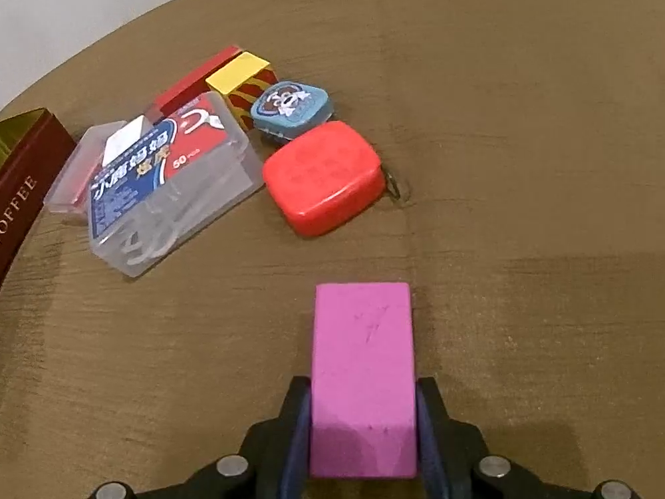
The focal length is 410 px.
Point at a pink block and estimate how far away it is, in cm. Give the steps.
Location: (362, 371)
Endpoints: (311, 380), (415, 380)
Apparent span = 415 - 311 = 104 px
Actual span ≈ 2.9 cm
Distance from the camera = focal length × actual span / apparent span = 410 × 2.9 / 104 = 11.4 cm
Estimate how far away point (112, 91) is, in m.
0.308
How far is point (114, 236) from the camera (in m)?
0.172
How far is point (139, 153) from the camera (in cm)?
19.1
